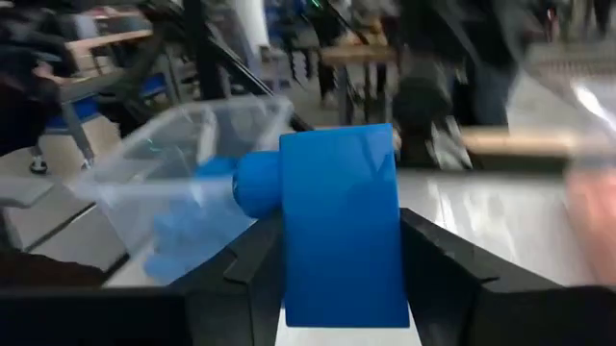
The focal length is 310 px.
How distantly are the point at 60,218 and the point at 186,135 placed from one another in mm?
2112

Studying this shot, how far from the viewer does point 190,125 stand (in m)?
0.50

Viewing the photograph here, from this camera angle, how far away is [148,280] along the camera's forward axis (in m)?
0.38

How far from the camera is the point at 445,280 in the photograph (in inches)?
2.76

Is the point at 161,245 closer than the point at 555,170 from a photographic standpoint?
Yes

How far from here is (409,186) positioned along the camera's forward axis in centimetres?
49.7

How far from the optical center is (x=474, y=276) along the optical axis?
6.1cm

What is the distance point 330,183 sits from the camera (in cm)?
9.7

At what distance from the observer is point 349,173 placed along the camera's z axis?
3.81 inches

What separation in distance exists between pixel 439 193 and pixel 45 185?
94.8cm

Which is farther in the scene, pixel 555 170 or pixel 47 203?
pixel 47 203

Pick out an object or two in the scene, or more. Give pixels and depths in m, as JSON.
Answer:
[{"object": "round stud", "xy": [253, 185], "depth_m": 0.106}]

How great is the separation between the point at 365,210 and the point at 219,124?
0.45 meters

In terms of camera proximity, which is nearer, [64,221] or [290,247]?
[290,247]

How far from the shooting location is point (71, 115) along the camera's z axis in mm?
2325

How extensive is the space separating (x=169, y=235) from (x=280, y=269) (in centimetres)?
27.2

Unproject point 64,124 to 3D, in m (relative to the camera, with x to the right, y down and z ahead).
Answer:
(-1.826, -0.369, 2.332)

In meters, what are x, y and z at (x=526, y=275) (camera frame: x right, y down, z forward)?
(0.043, 0.020, 0.061)
